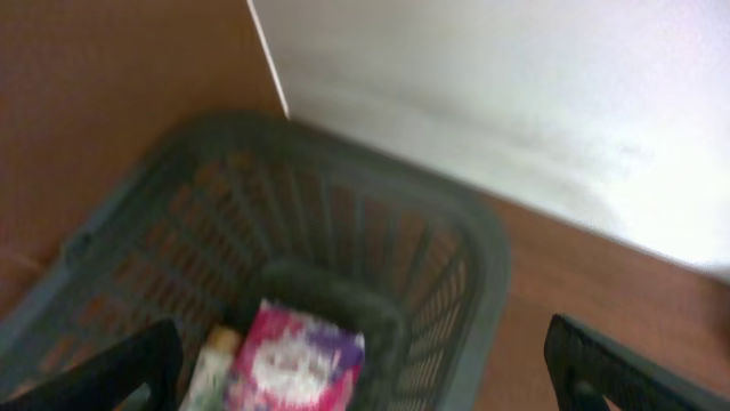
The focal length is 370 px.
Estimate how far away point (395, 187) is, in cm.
29.9
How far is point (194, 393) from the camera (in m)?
0.41
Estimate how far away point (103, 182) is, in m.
0.41
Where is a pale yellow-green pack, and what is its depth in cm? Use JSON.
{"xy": [211, 365], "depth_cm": 41.8}
